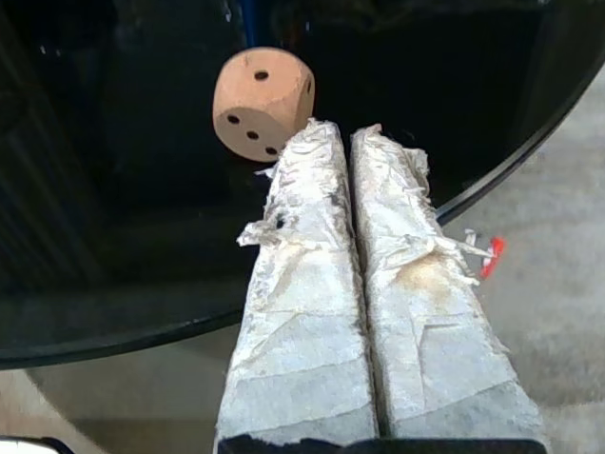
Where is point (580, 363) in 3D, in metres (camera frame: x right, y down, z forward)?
(0.324, 0.158, 0.729)

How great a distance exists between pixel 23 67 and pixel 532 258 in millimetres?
648

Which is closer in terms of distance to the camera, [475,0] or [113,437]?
[475,0]

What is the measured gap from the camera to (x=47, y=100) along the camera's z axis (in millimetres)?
404

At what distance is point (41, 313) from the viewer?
1.029 feet

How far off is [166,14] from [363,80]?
16.3cm

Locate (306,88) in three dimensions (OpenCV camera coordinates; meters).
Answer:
(0.002, -0.079, 0.342)

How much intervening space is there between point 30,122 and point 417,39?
0.27 metres

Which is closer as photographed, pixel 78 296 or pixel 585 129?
pixel 78 296

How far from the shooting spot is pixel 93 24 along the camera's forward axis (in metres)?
0.45

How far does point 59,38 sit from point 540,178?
2.242ft

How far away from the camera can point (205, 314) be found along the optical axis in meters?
0.31

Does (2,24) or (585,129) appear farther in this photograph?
(585,129)

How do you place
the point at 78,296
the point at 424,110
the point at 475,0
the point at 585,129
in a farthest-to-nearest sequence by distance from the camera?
the point at 585,129, the point at 475,0, the point at 424,110, the point at 78,296

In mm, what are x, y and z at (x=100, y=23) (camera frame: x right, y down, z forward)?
(-153, -153, 446)

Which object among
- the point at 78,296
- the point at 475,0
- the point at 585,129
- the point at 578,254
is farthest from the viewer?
the point at 585,129

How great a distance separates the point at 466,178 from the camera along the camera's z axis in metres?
0.35

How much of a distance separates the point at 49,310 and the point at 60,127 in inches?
5.31

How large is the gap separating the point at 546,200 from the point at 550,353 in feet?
0.74

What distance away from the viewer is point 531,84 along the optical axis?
39.0cm

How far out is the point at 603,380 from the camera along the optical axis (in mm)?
717

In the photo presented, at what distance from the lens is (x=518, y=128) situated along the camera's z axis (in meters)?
0.37

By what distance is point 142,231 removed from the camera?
1.120ft
